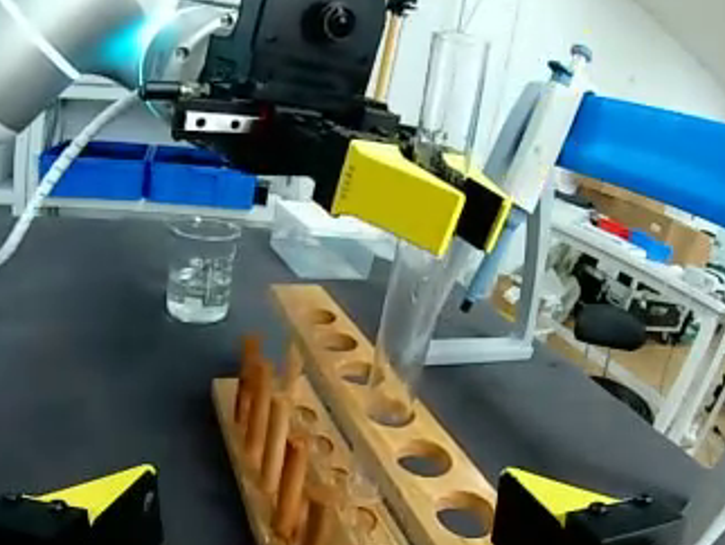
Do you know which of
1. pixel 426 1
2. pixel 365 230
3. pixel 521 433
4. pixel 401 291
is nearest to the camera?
pixel 401 291

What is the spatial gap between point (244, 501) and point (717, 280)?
1883 millimetres

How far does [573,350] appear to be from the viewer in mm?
2657

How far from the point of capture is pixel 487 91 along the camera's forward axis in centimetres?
273.2

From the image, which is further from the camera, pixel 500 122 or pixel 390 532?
pixel 500 122

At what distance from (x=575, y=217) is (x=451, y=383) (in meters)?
1.962

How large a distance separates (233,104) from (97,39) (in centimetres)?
15.4

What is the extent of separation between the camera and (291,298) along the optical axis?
11.31 inches

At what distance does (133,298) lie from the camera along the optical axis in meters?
0.422

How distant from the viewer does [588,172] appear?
314 millimetres

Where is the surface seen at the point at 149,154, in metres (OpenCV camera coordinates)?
(-0.891, -0.516, 1.831)

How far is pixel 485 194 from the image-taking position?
15.9 cm

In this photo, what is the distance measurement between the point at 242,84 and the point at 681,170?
0.259 meters

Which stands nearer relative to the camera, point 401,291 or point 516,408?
point 401,291

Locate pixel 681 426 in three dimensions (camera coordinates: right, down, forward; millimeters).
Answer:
(1278, 576, 1501)

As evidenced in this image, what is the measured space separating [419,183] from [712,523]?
223 millimetres

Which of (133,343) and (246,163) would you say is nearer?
(246,163)

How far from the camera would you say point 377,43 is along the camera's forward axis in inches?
8.63

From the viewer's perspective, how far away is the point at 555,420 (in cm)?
37.7

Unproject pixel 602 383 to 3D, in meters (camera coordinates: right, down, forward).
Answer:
(0.822, 0.362, 1.440)

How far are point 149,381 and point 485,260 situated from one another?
259 mm

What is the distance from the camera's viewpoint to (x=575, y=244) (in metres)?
1.938

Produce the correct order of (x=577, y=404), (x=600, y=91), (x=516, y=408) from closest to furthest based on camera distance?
(x=516, y=408) → (x=577, y=404) → (x=600, y=91)
